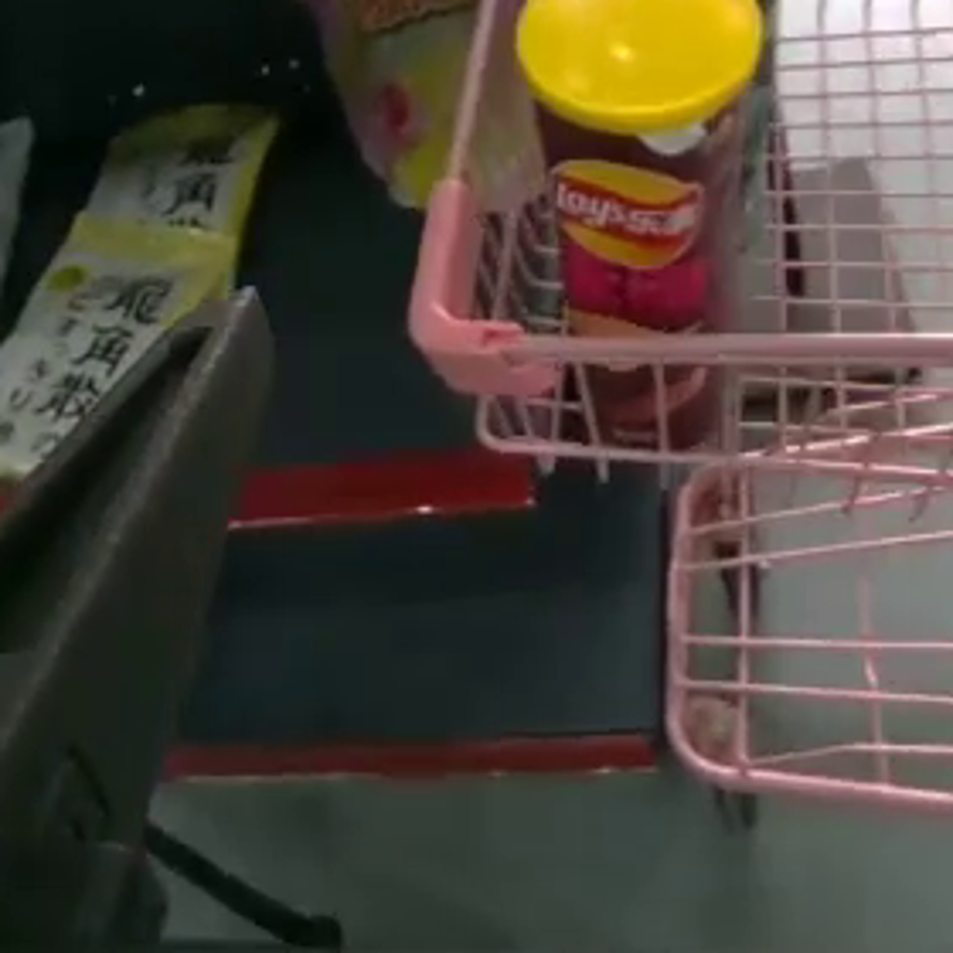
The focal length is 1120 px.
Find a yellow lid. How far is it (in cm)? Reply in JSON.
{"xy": [644, 22], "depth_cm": 31.3}
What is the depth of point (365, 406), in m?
0.645
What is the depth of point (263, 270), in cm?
71.7
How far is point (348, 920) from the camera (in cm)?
99.9
